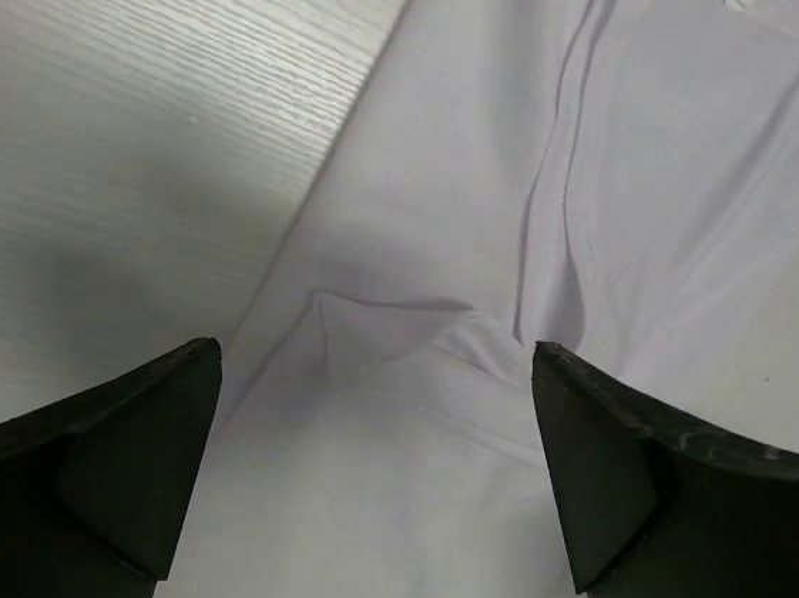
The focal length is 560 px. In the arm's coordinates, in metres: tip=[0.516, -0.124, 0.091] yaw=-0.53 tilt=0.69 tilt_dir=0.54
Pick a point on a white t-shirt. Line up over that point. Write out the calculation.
White t-shirt: pixel (586, 160)
Going straight down, the gripper lands at: (310, 283)
Gap right in the picture ≈ 0.120 m
Gap up in the picture ≈ 0.045 m
Picture right, in the arm's axes = (cos(yaw), sin(yaw)) = (cos(-0.53), sin(-0.53)) = (0.863, -0.506)
Picture up, in the arm's axes = (-sin(yaw), cos(yaw)) = (0.506, 0.863)
Move = gap right × picture right + gap up × picture up = 0.120 × (0.863, -0.506) + 0.045 × (0.506, 0.863) = (0.126, -0.022) m
New position = tip + move = (0.516, -0.124) + (0.126, -0.022) = (0.642, -0.146) m
Distance to move = √(0.126² + (-0.022)²) = 0.128 m
Lined up already (within 0.02 m)? 0.128 ≥ 0.02, so no
